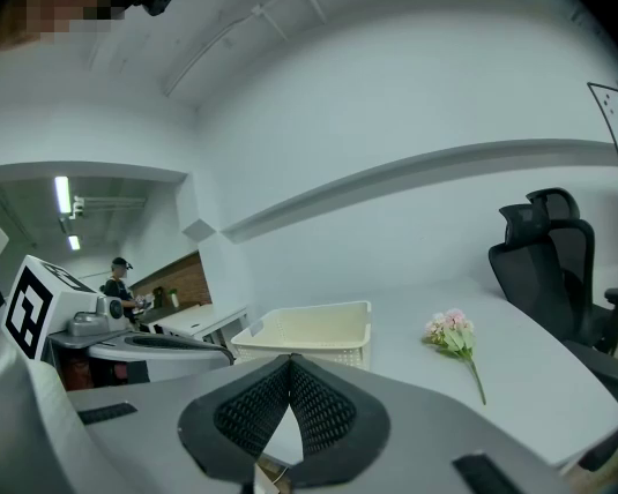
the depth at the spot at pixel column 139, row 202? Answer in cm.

222.2 cm

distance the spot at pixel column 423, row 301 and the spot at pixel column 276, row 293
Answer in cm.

116.2 cm

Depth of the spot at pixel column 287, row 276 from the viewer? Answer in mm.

1457 mm

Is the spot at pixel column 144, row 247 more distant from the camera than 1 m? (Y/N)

Y

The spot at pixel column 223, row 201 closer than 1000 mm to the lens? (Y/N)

N

